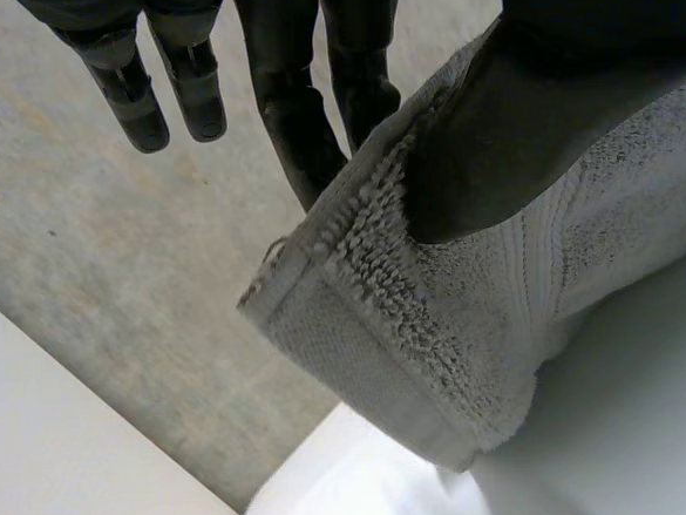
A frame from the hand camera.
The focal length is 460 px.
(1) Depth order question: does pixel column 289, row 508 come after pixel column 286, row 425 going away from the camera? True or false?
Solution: false
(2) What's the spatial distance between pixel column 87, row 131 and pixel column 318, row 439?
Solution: 0.539 meters
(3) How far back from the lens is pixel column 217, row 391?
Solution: 0.675 meters
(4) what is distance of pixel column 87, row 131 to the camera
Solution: 0.639 meters
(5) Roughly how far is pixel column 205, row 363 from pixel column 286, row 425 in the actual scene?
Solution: 0.155 meters
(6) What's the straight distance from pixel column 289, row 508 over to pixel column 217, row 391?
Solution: 0.204 meters
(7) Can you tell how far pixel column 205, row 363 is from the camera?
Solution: 0.672 meters
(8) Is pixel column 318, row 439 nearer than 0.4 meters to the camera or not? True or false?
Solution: false
